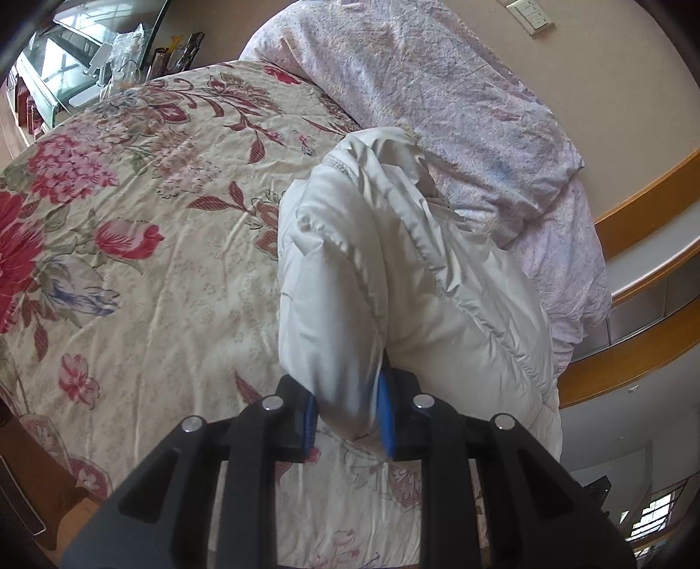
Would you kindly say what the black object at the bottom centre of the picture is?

It is a two-fingered gripper.

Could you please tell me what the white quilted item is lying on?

The white quilted item is lying on the bed.

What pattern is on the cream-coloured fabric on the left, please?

Flowers and leaves

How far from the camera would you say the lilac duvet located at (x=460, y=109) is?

Around 36.5 cm

